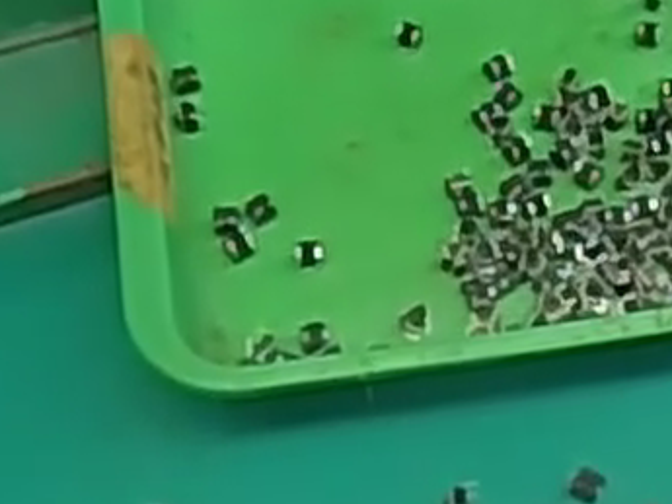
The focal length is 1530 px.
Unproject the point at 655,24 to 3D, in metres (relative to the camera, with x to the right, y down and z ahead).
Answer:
(0.085, -0.061, 0.403)

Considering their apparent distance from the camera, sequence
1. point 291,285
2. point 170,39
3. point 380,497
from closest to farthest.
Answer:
point 380,497, point 291,285, point 170,39

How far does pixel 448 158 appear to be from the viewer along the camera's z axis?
15.06 inches

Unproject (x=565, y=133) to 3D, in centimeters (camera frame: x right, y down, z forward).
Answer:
(5.7, -3.0, 38.0)

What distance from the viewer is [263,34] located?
40.7cm

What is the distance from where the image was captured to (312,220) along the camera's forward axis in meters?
0.37

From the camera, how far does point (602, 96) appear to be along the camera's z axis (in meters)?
0.39

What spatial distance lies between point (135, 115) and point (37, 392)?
67mm

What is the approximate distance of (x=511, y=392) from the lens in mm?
331

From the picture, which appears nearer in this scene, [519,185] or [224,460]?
[224,460]

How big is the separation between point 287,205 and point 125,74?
0.05 m

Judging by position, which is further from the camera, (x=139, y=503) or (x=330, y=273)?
(x=330, y=273)

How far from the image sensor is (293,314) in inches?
13.98

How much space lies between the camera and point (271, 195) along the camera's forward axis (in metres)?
0.38

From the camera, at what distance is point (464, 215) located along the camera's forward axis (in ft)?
1.21

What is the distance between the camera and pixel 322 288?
36.0 cm

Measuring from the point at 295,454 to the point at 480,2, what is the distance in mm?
144

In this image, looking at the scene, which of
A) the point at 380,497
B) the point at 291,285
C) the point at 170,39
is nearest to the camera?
the point at 380,497

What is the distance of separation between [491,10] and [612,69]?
3.8cm

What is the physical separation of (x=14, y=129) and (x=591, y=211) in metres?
0.15

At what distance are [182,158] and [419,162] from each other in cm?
5.8

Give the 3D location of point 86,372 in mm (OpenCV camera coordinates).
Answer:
(-55, 27, 350)
